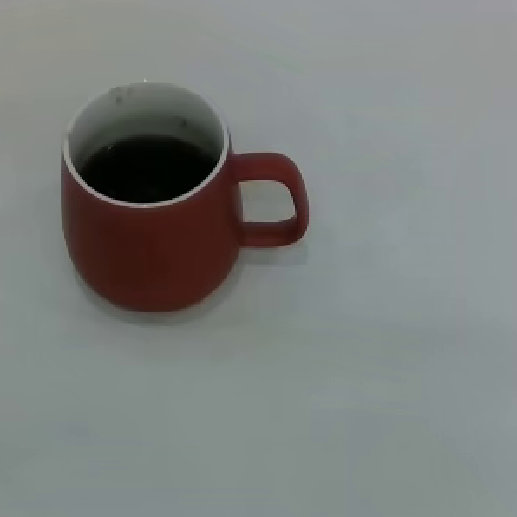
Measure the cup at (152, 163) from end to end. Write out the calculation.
Real span ~ 11.2 cm
Edges: (109, 92), (224, 280)
Span in the image = sqrt((224 - 109)**2 + (280 - 92)**2) = 220 px
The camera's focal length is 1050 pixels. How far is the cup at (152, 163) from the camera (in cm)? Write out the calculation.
Distance from the camera = focal length * real span / span in the image = 1050 * 11.2 / 220 = 53.5 cm
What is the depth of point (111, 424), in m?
0.537
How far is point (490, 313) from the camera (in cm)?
57.1
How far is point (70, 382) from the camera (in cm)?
54.9
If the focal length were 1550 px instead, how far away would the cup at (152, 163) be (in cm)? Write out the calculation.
Distance from the camera = focal length * real span / span in the image = 1550 * 11.2 / 220 = 78.9 cm
